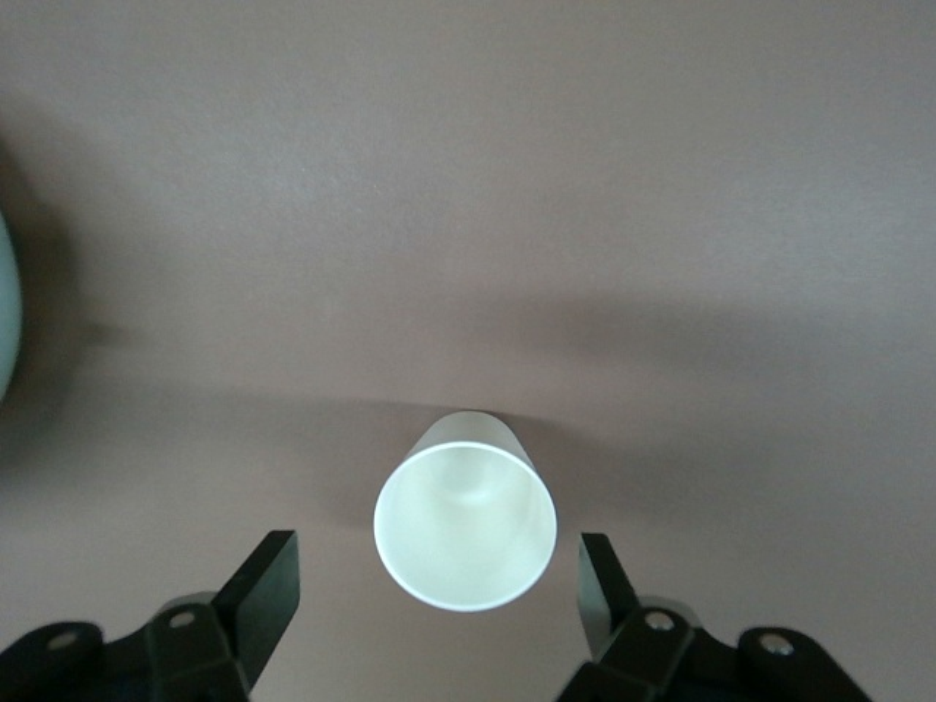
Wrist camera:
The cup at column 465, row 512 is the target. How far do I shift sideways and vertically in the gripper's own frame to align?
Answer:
0.3 inches right; 1.3 inches down
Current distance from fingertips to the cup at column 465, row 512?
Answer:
~5.7 inches
